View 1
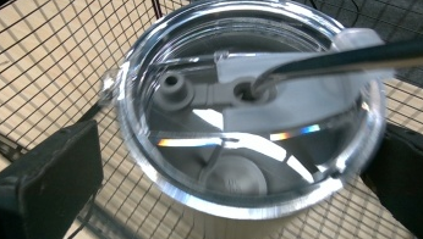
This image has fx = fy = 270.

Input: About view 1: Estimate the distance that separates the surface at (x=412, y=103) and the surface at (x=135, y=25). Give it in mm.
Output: 343
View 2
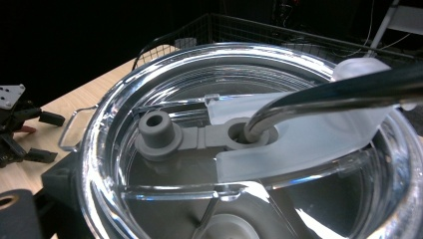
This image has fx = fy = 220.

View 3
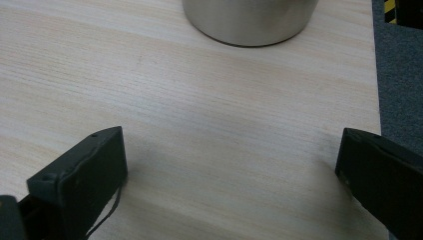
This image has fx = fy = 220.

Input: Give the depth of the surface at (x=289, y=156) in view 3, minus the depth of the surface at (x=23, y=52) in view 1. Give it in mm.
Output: -255
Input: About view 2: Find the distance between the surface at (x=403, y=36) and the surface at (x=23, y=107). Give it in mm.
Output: 2178
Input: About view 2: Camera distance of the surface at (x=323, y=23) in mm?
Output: 1708
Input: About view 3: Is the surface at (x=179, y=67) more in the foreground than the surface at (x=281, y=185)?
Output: No.
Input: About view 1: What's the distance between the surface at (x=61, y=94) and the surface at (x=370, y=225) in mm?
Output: 339
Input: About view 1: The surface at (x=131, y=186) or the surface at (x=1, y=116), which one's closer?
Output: surface at (x=131, y=186)
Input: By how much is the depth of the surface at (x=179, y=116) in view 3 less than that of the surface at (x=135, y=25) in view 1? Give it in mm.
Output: 247
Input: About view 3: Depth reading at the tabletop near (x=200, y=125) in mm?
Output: 108
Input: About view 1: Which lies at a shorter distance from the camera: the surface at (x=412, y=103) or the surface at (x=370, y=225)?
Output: surface at (x=370, y=225)
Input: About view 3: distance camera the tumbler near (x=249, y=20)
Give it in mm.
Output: 114
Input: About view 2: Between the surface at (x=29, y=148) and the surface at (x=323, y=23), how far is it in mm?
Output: 1972
